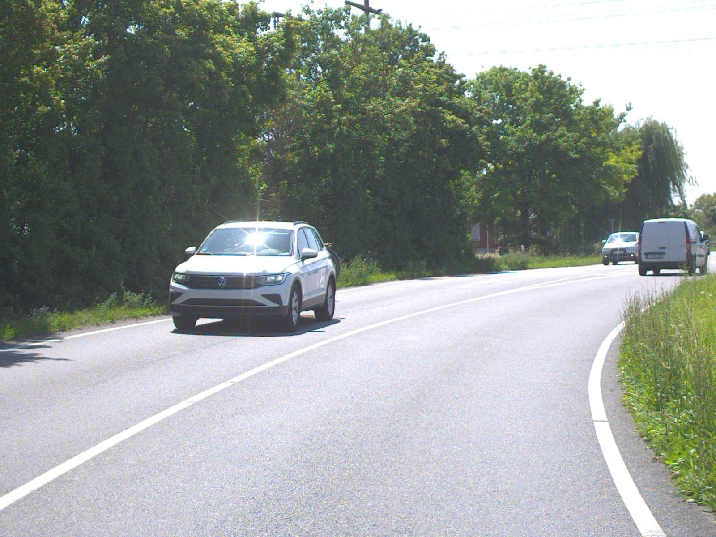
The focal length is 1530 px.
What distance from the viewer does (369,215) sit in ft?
152

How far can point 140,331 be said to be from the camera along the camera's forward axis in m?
22.4

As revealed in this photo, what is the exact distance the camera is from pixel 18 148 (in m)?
26.4

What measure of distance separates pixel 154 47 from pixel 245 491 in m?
20.8

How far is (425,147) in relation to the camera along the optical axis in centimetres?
5265

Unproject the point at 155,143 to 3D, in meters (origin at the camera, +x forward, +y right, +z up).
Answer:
(31.14, -4.12, 2.52)

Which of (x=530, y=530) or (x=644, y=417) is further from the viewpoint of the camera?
(x=644, y=417)

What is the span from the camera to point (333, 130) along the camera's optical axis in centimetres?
4497

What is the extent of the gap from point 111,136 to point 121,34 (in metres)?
2.02

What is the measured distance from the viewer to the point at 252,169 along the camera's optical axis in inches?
1458

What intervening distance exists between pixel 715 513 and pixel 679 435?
2101 mm

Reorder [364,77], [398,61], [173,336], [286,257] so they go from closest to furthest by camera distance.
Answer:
1. [173,336]
2. [286,257]
3. [364,77]
4. [398,61]

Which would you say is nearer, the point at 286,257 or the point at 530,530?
the point at 530,530

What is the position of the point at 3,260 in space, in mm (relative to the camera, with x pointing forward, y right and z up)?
(26473, -6099, 134)

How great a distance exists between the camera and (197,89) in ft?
104

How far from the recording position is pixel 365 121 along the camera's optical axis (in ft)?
159

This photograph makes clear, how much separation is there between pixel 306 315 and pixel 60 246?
6130mm

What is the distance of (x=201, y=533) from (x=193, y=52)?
904 inches

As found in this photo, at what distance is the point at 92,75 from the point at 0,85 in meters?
4.05

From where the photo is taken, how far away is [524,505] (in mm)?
8798

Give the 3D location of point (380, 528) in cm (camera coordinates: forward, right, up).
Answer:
(821, 12, -138)

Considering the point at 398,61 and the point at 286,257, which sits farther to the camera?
the point at 398,61

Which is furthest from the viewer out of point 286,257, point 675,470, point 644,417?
point 286,257
